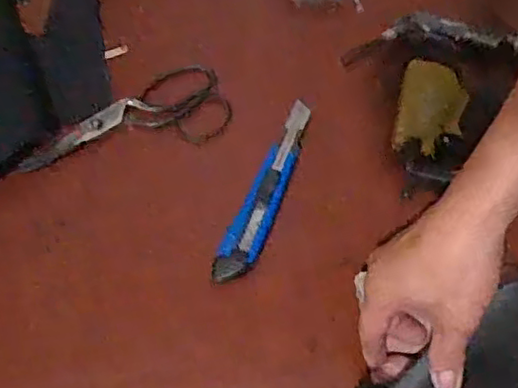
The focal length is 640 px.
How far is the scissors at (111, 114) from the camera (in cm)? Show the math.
Edges: (21, 162), (228, 125)
Actual span parallel to the image plane ~ 18.9 cm
Span in the image = sqrt((228 - 21)**2 + (162 - 125)**2) = 210 px
Depth = focal length * actual span / span in the image = 640 * 18.9 / 210 = 57.6 cm
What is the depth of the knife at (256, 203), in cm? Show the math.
Edges: (309, 108), (222, 283)
Actual span parallel to the image plane ~ 16.9 cm
Span in the image = sqrt((309 - 222)**2 + (283 - 108)**2) = 195 px
Depth = focal length * actual span / span in the image = 640 * 16.9 / 195 = 55.5 cm
